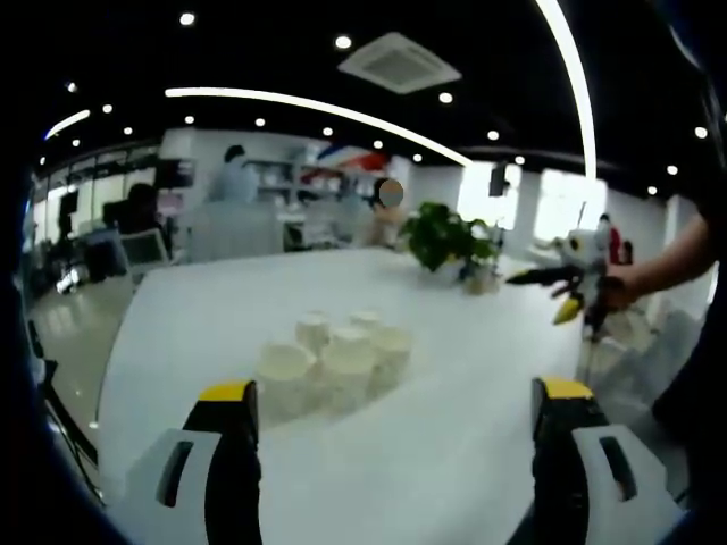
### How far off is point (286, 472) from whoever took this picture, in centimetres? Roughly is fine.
about 19 centimetres

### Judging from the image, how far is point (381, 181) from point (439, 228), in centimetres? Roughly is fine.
about 108 centimetres

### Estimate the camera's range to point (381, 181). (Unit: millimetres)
about 1692 millimetres

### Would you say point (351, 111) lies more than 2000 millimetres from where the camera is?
yes

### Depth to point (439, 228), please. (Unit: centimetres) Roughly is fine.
about 79 centimetres

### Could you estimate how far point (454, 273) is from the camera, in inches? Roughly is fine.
about 37 inches

